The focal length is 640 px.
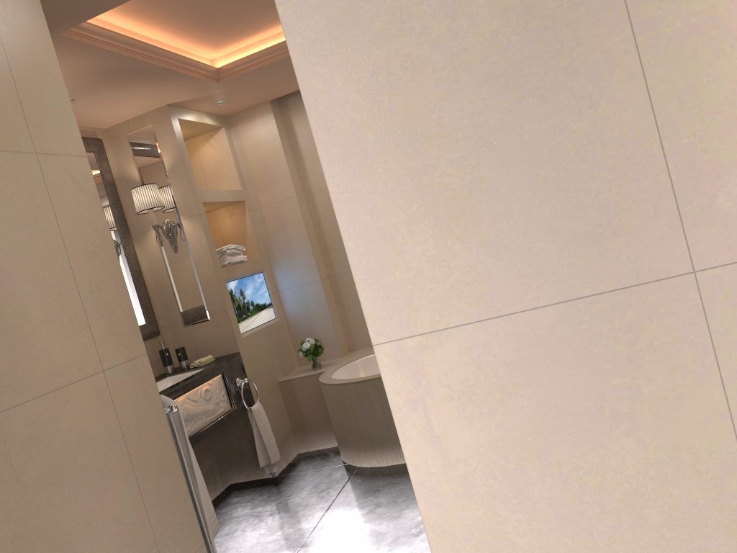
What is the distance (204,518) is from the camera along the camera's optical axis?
91.3 inches

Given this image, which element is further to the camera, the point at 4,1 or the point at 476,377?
the point at 4,1

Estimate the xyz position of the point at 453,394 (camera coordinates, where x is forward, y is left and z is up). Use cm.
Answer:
(90, -12, -17)

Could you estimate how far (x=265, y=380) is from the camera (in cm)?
435

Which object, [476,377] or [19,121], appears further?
[19,121]

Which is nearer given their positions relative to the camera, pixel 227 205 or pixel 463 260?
pixel 463 260

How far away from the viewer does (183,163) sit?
4.07 m

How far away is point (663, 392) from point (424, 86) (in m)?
0.51

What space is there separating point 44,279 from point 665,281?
1515 millimetres

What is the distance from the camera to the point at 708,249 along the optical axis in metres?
0.79

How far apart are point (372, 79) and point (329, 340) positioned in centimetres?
398

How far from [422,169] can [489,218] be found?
113 millimetres

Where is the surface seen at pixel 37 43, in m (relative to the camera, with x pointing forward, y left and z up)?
(1.88, 0.98, 0.69)

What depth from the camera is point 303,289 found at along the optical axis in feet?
15.7

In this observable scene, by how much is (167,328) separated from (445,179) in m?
3.73

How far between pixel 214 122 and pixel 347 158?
3.95 metres

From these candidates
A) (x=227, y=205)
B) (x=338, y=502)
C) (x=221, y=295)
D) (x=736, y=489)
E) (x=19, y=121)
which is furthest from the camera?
(x=227, y=205)

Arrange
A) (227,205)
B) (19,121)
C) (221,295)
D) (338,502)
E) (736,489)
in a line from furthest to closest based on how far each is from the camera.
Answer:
(227,205)
(221,295)
(338,502)
(19,121)
(736,489)

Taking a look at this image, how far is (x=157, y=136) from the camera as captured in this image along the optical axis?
13.4ft

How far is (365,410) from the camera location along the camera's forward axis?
12.4 feet

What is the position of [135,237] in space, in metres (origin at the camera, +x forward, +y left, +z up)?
(4.22, 1.54, 0.26)

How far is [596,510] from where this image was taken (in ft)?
2.85

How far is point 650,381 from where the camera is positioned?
83cm
